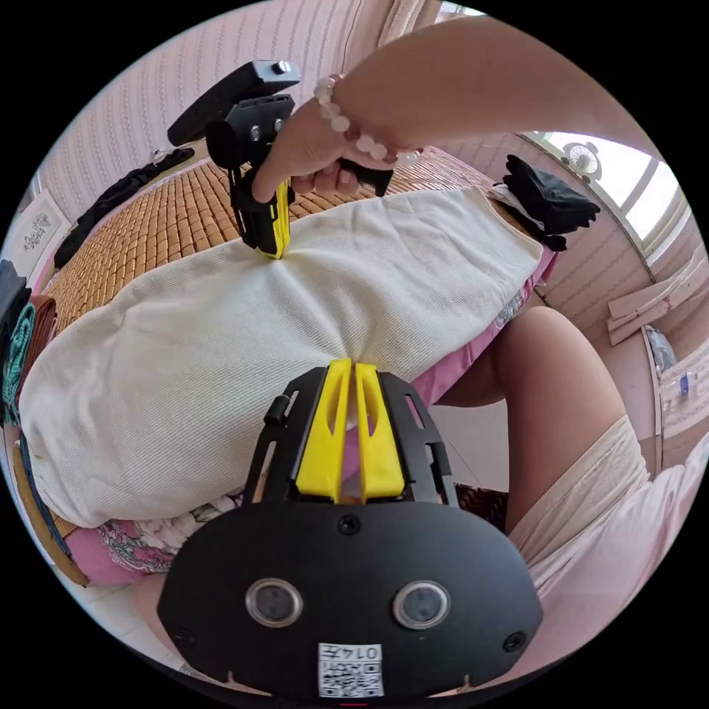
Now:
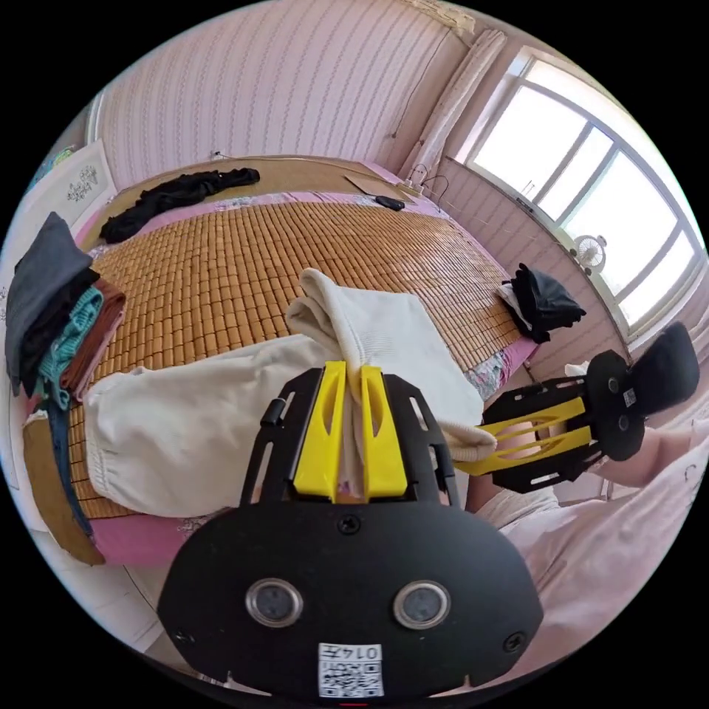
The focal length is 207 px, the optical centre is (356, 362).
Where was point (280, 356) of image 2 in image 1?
[150, 287]
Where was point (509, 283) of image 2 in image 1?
[503, 184]
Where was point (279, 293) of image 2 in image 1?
[185, 230]
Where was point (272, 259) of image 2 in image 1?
[187, 204]
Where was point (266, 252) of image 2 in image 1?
[182, 202]
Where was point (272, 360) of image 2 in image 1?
[139, 296]
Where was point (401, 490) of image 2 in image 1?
on the gripper
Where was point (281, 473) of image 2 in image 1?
on the gripper
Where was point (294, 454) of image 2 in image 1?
on the gripper
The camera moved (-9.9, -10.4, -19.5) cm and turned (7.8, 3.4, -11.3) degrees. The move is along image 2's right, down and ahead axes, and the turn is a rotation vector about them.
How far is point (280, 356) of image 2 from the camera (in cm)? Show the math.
In image 1: (150, 287)
Lens distortion: too large to triangulate
Depth by eye ≈ 35.7 cm
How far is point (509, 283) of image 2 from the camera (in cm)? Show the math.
In image 1: (503, 184)
Lens distortion: too large to triangulate
Depth by eye ≈ 78.8 cm
